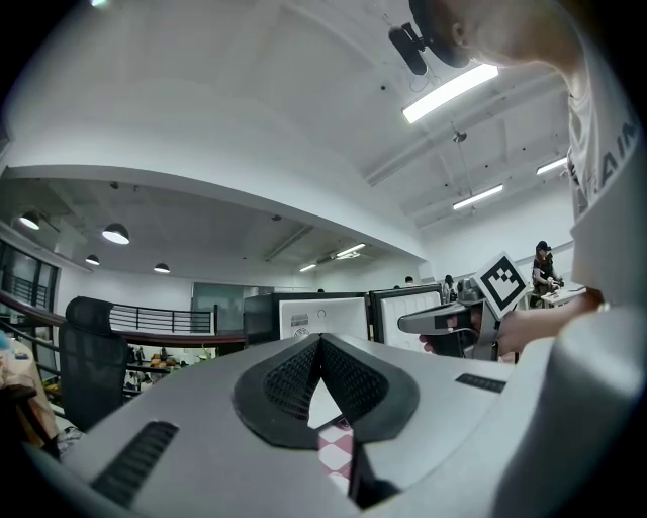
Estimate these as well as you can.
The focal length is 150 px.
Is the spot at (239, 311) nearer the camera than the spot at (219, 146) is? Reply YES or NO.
NO.
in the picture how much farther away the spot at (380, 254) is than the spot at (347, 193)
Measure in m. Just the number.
2.97
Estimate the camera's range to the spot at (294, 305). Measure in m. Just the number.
0.43
